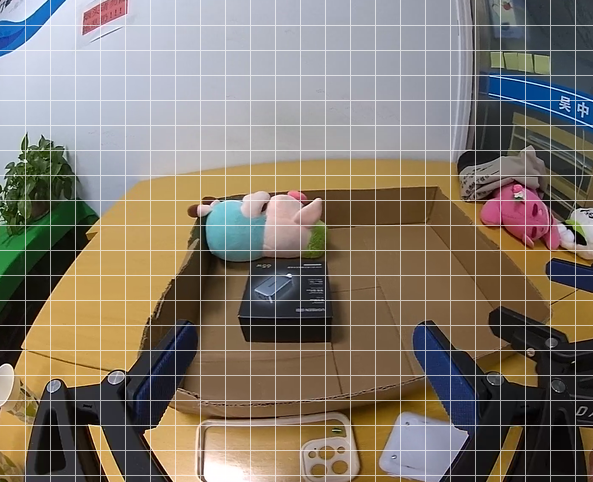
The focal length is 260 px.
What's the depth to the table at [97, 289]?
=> 37.5 cm
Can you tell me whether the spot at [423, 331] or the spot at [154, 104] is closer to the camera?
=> the spot at [423, 331]
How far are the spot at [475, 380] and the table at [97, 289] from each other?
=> 53.2 cm
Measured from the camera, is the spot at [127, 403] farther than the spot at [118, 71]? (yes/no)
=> no
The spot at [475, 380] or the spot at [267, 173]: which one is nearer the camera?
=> the spot at [475, 380]
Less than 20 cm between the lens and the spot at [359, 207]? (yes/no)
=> no
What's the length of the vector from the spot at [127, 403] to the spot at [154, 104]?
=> 98.8 cm
